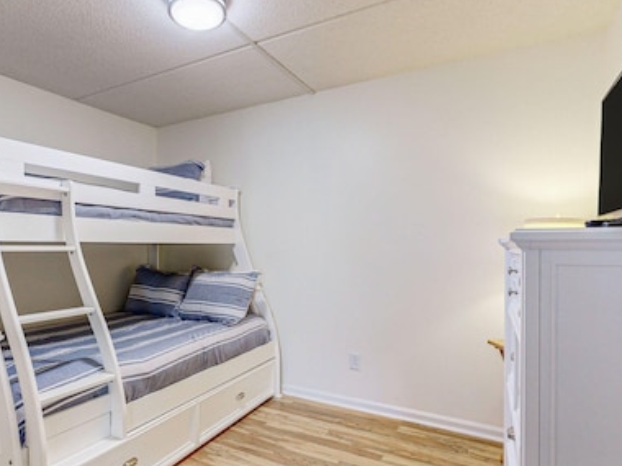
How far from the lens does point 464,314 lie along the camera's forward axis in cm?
248

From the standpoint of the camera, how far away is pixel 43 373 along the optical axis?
1.48 meters

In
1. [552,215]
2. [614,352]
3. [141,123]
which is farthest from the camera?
[141,123]

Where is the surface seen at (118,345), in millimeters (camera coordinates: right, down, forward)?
(-1018, 594, 1968)

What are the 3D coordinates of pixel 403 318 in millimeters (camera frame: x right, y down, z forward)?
(571, 550, 2622)

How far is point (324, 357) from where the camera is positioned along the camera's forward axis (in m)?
2.82

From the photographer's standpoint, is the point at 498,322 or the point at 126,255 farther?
the point at 126,255

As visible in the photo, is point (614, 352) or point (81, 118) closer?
point (614, 352)

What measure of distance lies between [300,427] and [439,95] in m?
2.22

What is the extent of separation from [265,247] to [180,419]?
4.63 feet

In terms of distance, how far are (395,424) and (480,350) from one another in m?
0.69

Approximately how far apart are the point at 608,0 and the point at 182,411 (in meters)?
2.78

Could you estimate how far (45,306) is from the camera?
8.21ft

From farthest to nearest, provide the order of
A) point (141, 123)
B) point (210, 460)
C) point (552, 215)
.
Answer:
point (141, 123) → point (552, 215) → point (210, 460)

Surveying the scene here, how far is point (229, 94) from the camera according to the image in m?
2.85

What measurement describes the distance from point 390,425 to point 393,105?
6.68 feet

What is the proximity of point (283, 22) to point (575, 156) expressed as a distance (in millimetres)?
1673

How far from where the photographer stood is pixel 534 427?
33.5 inches

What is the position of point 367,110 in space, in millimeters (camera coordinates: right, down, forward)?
(355, -819, 2758)

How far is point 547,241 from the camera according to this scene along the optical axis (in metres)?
0.86

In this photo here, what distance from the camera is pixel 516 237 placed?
0.88m

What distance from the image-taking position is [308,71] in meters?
2.56
